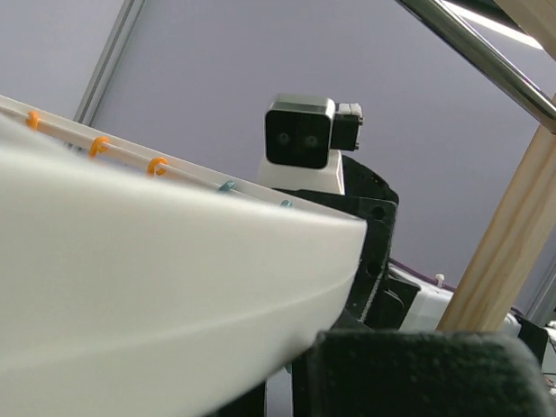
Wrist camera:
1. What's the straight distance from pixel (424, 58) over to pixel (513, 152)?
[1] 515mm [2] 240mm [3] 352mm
2
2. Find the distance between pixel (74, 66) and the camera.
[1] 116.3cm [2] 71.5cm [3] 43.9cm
2
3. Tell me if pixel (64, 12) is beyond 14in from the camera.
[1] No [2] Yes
2
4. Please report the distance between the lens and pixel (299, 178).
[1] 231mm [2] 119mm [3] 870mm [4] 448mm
1
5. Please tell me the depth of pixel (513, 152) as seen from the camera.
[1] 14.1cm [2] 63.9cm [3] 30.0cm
2
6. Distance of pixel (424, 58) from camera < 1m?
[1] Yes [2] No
1
